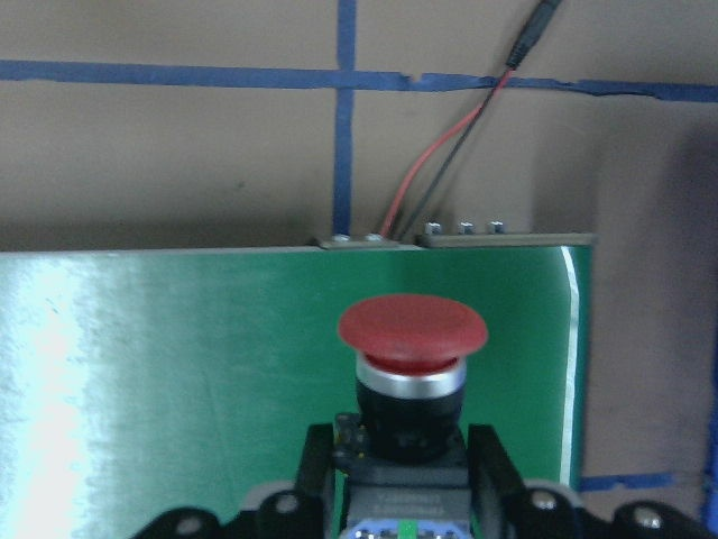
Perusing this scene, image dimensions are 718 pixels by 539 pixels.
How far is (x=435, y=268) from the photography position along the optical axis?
229 mm

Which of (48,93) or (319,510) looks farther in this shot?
(48,93)

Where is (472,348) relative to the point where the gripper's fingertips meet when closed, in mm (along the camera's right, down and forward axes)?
(19, -36, -18)

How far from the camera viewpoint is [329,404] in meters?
0.232

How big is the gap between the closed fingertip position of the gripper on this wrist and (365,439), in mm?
19

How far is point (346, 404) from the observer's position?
0.233 meters

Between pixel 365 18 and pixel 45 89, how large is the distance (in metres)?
0.171

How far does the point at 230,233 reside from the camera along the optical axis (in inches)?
11.29

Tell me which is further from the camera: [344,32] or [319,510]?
[344,32]

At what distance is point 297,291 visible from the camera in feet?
0.738

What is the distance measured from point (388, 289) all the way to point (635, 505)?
136mm

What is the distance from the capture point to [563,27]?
11.48 inches

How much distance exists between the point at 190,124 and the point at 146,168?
0.033m

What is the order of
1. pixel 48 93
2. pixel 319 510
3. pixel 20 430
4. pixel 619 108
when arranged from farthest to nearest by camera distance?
pixel 619 108 > pixel 48 93 > pixel 20 430 > pixel 319 510

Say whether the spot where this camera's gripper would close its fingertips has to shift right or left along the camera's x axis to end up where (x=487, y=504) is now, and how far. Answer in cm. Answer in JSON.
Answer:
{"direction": "right", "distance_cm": 2.0}

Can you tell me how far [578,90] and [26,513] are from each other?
13.66 inches

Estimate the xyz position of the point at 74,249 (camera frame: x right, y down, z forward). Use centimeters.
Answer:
(-15.4, -1.1, 27.9)

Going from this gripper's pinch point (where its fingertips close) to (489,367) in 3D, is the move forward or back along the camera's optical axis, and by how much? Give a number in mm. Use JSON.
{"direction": "forward", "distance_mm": 79}

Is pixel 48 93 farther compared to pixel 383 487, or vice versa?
pixel 48 93

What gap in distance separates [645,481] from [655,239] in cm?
15.3

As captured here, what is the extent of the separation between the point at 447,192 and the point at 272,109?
0.107m

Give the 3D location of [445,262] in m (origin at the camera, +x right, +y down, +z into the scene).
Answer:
(0.037, -0.003, 0.229)

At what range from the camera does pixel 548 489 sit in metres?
0.117

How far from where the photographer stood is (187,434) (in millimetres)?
227

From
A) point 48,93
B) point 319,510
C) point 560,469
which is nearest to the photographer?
point 319,510

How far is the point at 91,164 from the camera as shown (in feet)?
0.904

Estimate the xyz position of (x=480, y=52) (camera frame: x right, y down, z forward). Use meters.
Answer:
(0.066, -0.120, 0.289)
